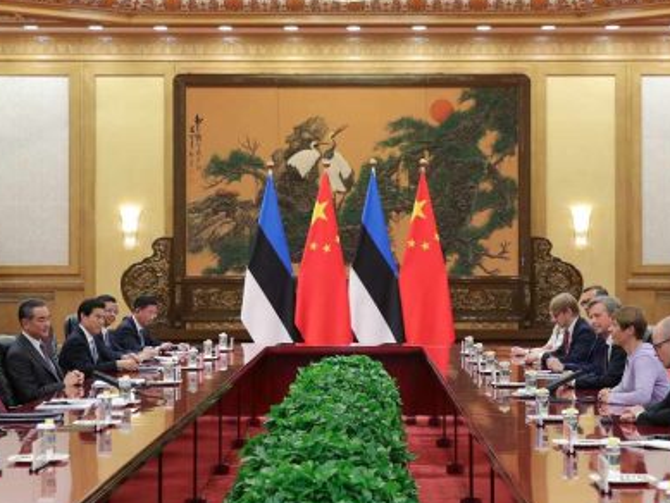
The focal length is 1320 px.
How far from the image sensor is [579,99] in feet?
48.4

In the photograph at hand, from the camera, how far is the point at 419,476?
27.2ft

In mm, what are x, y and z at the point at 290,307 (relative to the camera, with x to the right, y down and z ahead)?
(-408, 510, 12051)

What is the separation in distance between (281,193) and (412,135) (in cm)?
161

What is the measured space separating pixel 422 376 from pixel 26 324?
13.1 feet

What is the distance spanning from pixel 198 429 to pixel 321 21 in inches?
313

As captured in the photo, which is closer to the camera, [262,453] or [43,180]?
[262,453]

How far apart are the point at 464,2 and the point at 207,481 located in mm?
7792

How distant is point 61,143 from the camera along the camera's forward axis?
48.6 feet

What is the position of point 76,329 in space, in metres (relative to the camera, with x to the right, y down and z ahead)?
(-1.71, 0.52, 8.79)

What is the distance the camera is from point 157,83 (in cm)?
1480

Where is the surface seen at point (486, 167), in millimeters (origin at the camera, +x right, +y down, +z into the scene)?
(1690, -931, 14697)

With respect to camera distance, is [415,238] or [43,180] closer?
[415,238]

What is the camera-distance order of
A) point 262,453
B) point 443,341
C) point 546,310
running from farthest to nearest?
point 546,310
point 443,341
point 262,453

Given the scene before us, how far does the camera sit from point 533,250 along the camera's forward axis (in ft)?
47.9

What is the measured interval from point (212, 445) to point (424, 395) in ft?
10.0

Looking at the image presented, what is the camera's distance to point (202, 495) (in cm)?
702

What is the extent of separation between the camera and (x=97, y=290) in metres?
14.7

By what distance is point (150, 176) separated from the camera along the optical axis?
48.5 feet

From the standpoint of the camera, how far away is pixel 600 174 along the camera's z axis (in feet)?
48.4

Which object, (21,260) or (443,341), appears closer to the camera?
(443,341)

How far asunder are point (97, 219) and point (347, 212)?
2792 mm

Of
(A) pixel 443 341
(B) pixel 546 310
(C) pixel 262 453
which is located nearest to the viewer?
(C) pixel 262 453
